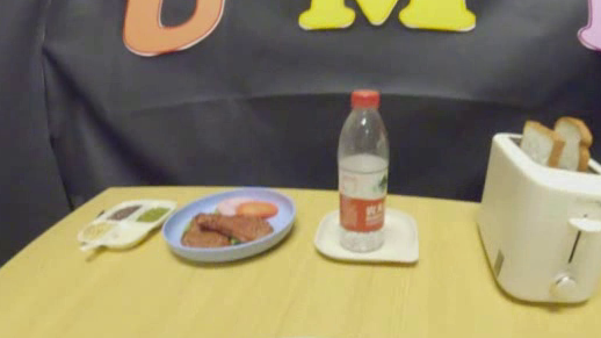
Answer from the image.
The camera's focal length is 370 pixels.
Which would the camera see as farther away: the point at (197, 155) or the white toaster near (549, 220)?
=> It would be the point at (197, 155).
Is the point at (576, 200) nearer the camera than the point at (505, 86), or is it the reverse?
=> That would be the point at (576, 200).
Compared to the point at (238, 261), how much farther from the lens is the small sauce dish near (125, 224), in centimeters?
=> Roughly 12.0 centimetres farther from the camera.
From this vantage point, how far off is the point at (444, 245), in centimeters?
=> Estimated at 47.6 centimetres.
Is the point at (480, 13) further away from the camera than the point at (161, 105)?
=> No
